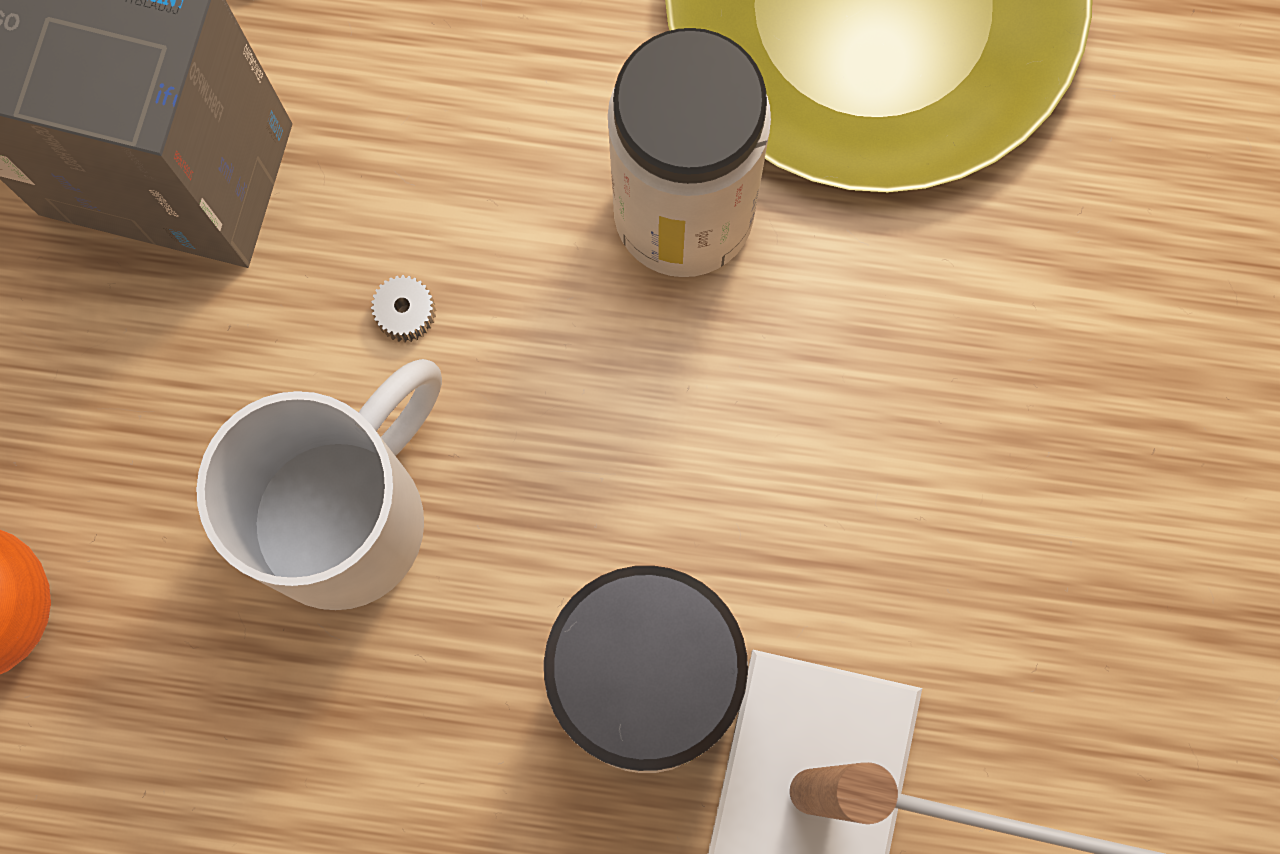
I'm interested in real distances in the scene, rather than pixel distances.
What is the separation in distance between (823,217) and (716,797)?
0.252m

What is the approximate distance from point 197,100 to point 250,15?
159 millimetres

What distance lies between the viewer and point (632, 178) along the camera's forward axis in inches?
28.33

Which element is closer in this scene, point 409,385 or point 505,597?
point 409,385

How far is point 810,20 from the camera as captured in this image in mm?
849

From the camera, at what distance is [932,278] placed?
831mm

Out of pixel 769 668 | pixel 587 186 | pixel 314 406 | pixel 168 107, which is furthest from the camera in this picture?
pixel 587 186

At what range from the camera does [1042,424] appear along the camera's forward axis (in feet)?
2.687

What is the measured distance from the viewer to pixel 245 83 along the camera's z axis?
762mm

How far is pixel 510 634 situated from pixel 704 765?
0.097 meters

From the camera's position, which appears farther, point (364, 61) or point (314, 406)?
point (364, 61)

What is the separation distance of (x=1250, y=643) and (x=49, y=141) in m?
0.518

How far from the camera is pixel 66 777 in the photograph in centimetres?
79.4

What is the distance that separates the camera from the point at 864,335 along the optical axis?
827 millimetres

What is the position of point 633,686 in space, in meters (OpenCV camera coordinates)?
(-0.002, 0.093, 0.690)

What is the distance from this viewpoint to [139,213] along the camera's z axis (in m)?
0.783

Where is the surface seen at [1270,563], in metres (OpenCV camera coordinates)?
(0.265, 0.057, 0.807)
